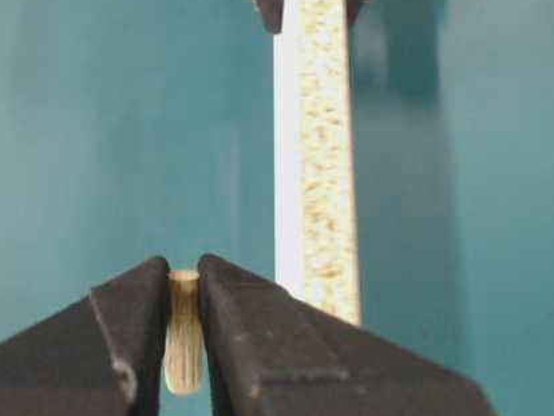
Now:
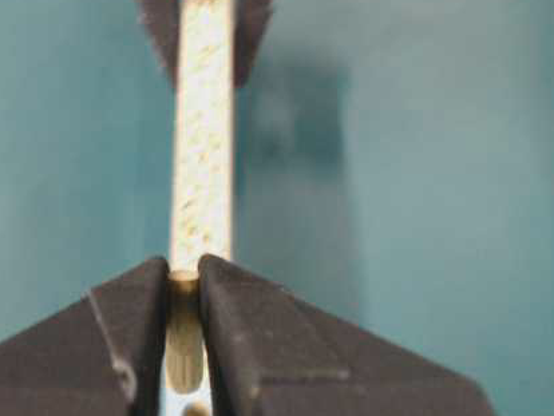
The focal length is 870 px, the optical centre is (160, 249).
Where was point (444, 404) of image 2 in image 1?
on the gripper
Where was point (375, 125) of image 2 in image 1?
[471, 58]
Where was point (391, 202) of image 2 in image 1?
[486, 148]
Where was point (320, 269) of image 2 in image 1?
[416, 218]
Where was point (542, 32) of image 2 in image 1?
out of view
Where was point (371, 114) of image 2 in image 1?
[467, 46]
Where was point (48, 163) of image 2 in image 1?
[135, 89]
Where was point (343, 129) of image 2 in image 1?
[438, 62]
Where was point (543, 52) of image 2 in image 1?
out of view
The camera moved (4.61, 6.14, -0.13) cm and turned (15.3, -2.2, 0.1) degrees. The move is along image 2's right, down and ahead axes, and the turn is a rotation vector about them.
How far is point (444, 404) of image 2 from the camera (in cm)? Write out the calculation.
Match in image 1: it moves with the camera, so can't triangulate
Depth ≈ 8.3 cm
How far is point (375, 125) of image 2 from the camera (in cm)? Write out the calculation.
Match in image 1: (471, 58)
Lens distortion: small
With the camera's turn undone = (471, 58) rotated by (-15.3, 2.2, -0.1) degrees = (502, 292)
Disparity in y = 292 - 125 = 167 px
Pixels from centre = 292 - 249 = 43 px
Depth = (focal length · move down - pixels from centre · move ahead) / disparity = (870 · 6.14 - 43 · (-0.13)) / 167 = (5341.8 - (-5.59)) / 167 = 5347.39 / 167 = 32.0 cm
